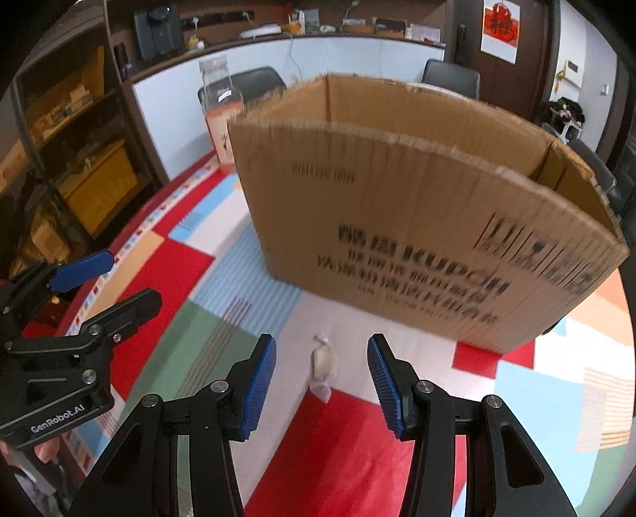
Prompt: Find the real distance, not the image one, between the small wrapped snack at (324, 364) and the open-topped cardboard box at (417, 223).
[1] 127 mm
[2] 76 mm
[3] 45 mm
[4] 213 mm
Response: [1] 127 mm

Prompt: camera distance: point (136, 266) less than the open-topped cardboard box at (417, 223)?
[1] Yes
[2] No
Response: [2] No

Prompt: Looking at this photo, would you say point (487, 98) is nearer to the camera than the small wrapped snack at (324, 364)?
[1] Yes
[2] No
Response: [2] No

Prompt: If I'm looking through this camera, how far away is point (152, 368)?
[1] 178 mm
[2] 118 mm
[3] 79 mm
[4] 52 mm
Response: [1] 178 mm

Prompt: How far do you reckon point (183, 289) is from point (232, 285)?
[1] 19 mm
[2] 58 mm
[3] 11 mm
[4] 33 mm
Response: [2] 58 mm

Prompt: how far is it point (256, 90) to point (152, 368)
[1] 895 mm
[2] 1544 mm
Response: [1] 895 mm

